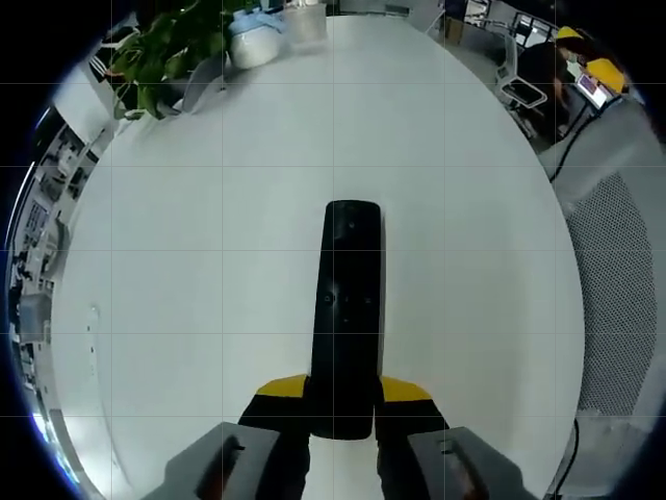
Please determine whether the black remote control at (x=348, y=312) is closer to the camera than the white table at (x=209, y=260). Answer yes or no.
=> yes
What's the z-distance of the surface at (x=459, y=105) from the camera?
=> approx. 205 millimeters
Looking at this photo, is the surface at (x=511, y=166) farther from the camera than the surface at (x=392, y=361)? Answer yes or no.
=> yes
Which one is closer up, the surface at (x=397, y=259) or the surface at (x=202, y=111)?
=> the surface at (x=397, y=259)
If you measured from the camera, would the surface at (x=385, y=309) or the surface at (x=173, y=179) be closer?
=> the surface at (x=385, y=309)
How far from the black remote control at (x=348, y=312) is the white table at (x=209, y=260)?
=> approx. 125 millimeters
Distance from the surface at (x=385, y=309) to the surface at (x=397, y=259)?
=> approx. 35 millimeters
